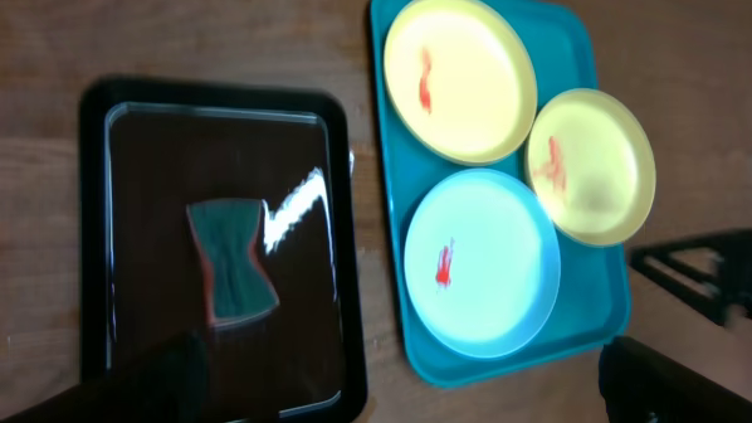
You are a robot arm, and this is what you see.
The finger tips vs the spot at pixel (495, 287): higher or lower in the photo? Lower.
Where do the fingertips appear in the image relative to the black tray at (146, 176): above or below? Below.
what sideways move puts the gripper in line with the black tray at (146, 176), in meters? Left: 0.199m.
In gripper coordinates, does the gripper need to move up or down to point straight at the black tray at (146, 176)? Down.
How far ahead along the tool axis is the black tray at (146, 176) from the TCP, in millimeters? 221mm.
